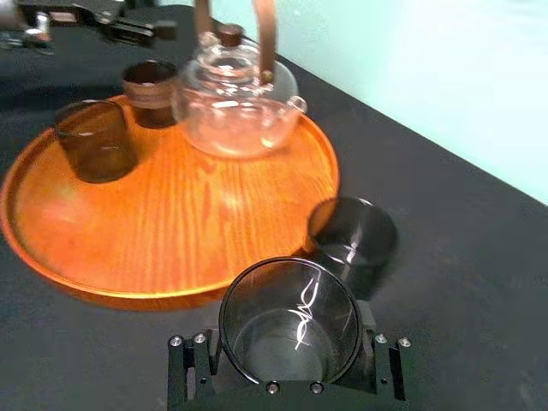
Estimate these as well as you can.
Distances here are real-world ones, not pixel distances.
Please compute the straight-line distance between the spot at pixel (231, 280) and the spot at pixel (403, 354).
0.136 m.

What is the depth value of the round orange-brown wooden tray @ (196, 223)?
0.309 m.

